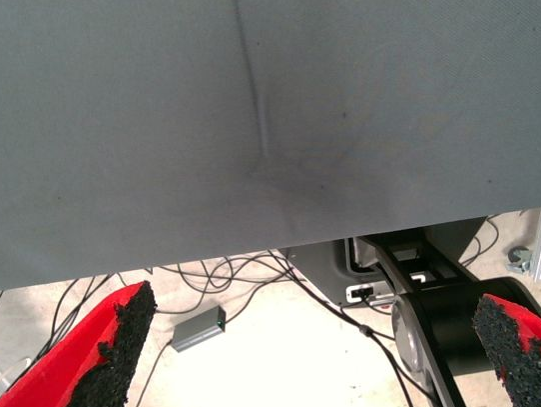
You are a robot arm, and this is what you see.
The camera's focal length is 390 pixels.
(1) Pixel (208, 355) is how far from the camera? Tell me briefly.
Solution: Roughly 62.9 in.
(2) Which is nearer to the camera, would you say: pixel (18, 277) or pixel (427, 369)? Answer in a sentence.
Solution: The nearer one is pixel (18, 277).
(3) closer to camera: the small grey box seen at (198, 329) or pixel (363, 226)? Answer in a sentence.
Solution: Pixel (363, 226) is nearer.
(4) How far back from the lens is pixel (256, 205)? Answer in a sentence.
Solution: Pixel (256, 205) sits about 9.5 in away.
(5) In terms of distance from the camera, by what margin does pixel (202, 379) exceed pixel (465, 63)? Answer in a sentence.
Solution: Pixel (202, 379) is farther by 57.8 in.
